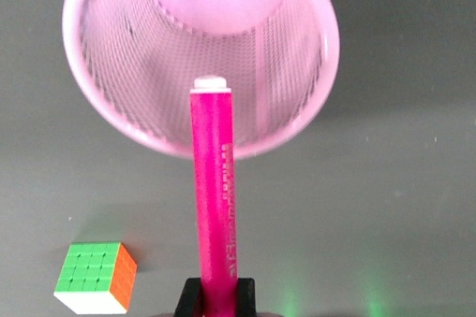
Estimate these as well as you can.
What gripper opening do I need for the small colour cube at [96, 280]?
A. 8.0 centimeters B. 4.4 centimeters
A
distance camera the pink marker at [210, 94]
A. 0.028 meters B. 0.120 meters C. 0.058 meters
B
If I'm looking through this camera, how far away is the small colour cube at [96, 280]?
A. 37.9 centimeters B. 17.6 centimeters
A
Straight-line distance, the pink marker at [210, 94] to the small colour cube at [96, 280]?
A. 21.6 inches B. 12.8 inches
B
